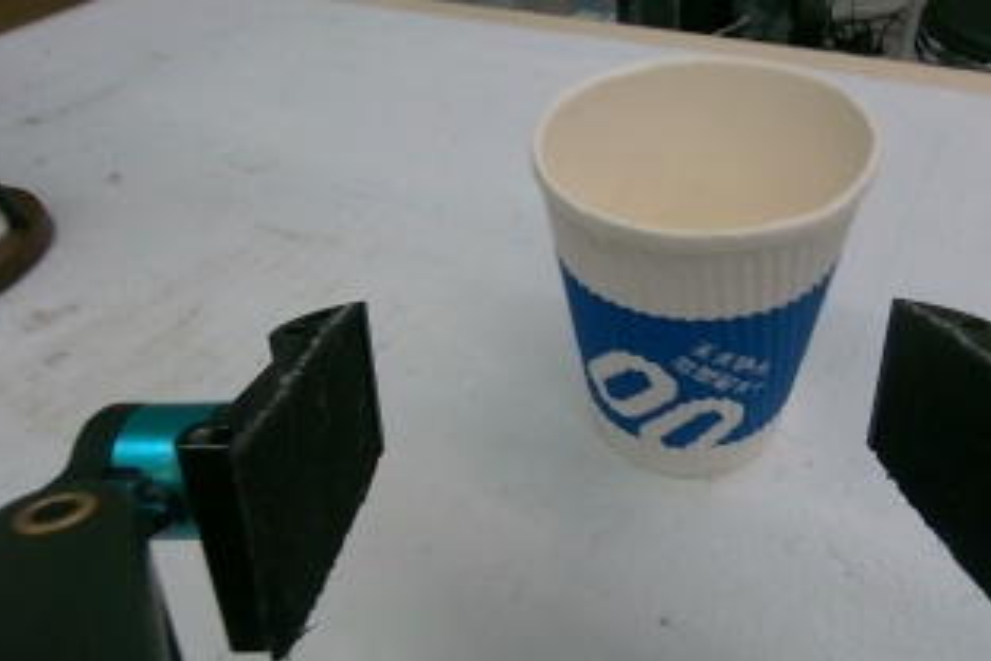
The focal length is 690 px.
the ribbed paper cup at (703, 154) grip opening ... 6.6 cm
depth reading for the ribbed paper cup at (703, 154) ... 18.5 cm
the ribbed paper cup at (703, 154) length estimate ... 10.1 cm
